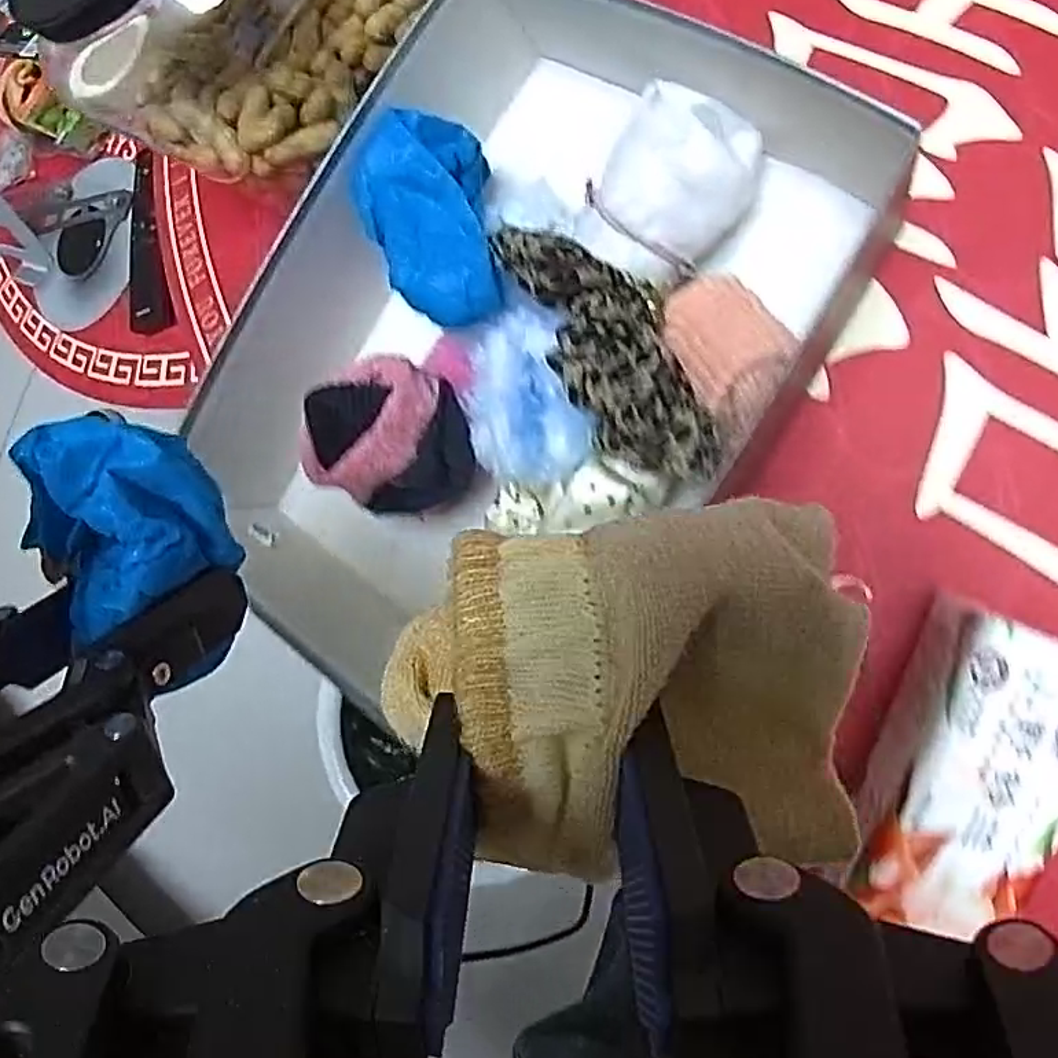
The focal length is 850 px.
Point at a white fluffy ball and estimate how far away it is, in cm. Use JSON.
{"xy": [693, 169], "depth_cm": 31.2}
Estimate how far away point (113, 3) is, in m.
0.235
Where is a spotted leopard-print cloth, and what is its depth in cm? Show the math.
Pixel: (617, 355)
Edge pixels: (558, 232), (678, 484)
Apparent span = sqrt((678 - 558)^2 + (484 - 232)^2) = 279 px
Actual span: about 9.8 cm
Depth = focal length * actual span / apparent span = 850 * 9.8 / 279 = 29.9 cm
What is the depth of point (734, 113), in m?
0.329
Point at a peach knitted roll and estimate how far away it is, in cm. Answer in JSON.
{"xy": [727, 348], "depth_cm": 31.0}
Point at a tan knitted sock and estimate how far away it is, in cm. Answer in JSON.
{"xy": [631, 657], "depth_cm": 10.8}
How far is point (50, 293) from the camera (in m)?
0.627
